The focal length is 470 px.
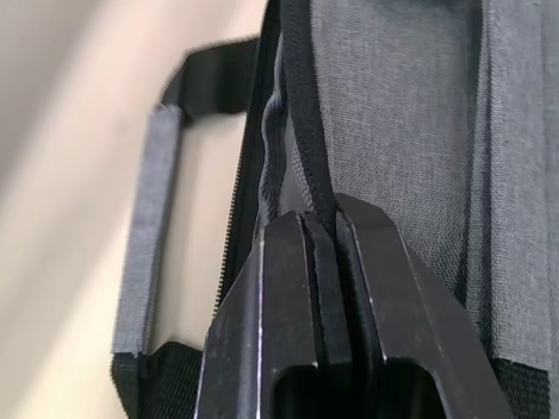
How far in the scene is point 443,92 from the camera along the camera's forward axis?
0.117 m

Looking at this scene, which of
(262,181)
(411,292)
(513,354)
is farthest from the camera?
(262,181)

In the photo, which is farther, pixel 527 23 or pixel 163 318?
pixel 163 318

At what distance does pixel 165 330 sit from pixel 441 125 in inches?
4.05

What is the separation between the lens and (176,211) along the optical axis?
0.167 metres

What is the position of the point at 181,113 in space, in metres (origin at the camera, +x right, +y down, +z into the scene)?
(-0.037, -0.037, 0.177)

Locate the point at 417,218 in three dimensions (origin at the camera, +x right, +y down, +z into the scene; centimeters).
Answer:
(3.1, 0.2, 10.8)

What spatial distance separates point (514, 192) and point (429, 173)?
0.019m

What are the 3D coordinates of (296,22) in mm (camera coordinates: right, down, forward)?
(4, -44, 108)

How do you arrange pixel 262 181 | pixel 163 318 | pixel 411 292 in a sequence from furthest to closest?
1. pixel 163 318
2. pixel 262 181
3. pixel 411 292

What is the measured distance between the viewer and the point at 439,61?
120 millimetres

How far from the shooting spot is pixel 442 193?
0.110 meters

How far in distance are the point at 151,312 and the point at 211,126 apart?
6.9 cm

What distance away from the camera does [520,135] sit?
10.6cm

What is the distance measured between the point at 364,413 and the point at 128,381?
9.5 centimetres

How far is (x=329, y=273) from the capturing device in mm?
72

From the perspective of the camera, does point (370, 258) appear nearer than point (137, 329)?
Yes

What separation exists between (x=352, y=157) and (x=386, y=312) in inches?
2.06

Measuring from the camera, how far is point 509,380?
0.088 metres

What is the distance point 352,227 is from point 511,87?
6.3 cm

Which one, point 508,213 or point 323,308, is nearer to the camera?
point 323,308

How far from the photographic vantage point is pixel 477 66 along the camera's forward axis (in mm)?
119

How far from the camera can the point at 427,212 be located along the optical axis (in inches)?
4.26
